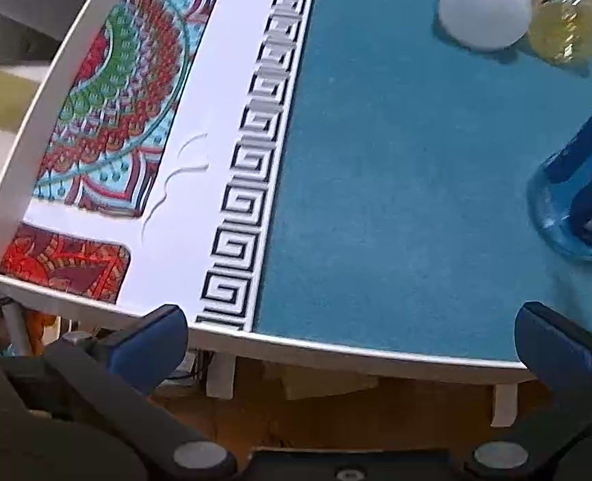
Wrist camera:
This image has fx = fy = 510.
point column 56, row 461 camera distance: 6.0 cm
distance camera to point column 463, row 293: 24.9 cm
lens-to-point column 254, row 76 distance: 28.9 cm
closer one (point column 479, row 24, point column 80, row 313): point column 80, row 313
sensor-to-point column 168, row 154 distance: 26.6 cm
